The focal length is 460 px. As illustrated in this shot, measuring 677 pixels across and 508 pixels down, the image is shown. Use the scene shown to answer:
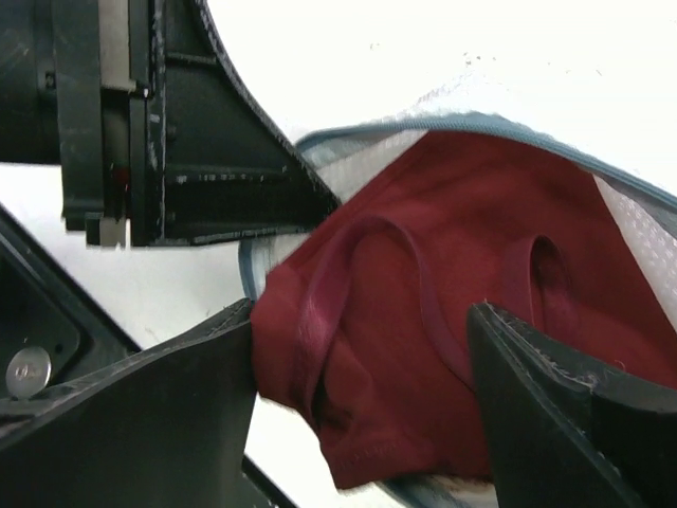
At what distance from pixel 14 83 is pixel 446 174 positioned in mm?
132

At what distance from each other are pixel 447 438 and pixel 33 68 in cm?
15.3

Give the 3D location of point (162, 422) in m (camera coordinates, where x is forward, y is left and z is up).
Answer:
(0.082, 0.030, -0.029)

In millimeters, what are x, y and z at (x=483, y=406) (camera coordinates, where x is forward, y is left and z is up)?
(125, -41, -43)

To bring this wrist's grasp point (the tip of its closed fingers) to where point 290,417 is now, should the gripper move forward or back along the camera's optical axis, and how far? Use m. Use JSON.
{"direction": "forward", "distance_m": 0.105}

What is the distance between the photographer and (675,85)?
0.25 m

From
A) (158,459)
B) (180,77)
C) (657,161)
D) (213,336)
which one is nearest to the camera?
(158,459)

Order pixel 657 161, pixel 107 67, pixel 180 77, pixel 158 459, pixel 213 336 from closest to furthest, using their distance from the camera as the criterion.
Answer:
pixel 158 459 < pixel 213 336 < pixel 107 67 < pixel 180 77 < pixel 657 161

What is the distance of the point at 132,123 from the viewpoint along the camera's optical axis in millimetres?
141

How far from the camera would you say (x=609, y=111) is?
0.824 feet

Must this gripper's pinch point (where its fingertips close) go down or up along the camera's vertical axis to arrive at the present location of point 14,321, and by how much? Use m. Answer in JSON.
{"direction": "down", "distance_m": 0.024}

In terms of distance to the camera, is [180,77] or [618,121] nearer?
[180,77]

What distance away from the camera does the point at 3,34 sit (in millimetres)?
127

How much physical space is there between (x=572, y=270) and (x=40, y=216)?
33.6cm

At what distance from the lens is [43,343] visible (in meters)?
0.29

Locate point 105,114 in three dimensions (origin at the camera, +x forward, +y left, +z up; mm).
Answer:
(139, 68, 41)

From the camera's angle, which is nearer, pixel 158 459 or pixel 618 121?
pixel 158 459

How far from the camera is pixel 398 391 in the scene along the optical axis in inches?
5.14

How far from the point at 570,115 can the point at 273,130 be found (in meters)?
0.18

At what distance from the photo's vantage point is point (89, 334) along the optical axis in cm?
29.5

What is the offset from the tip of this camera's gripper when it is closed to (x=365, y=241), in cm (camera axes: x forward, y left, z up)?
(0.1, 0.0, 2.2)

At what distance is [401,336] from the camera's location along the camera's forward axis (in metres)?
0.14

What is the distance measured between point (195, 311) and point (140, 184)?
0.488ft

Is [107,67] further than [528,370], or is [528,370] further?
[107,67]

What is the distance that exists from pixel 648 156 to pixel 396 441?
221 millimetres

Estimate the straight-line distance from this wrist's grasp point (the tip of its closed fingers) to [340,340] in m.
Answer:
0.02

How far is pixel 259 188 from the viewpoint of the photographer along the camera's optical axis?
179 mm
